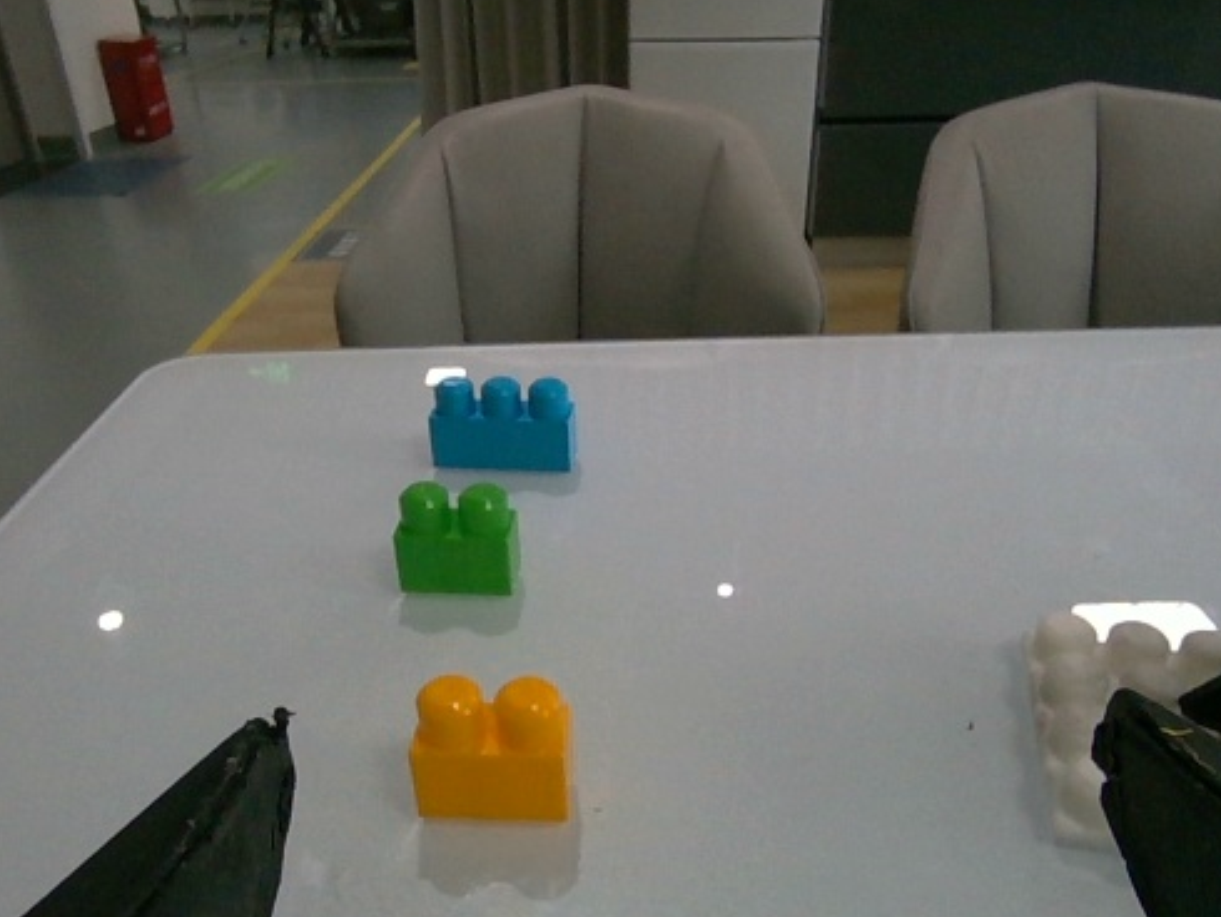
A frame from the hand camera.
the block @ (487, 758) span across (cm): 6.4
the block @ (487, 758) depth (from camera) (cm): 40.2
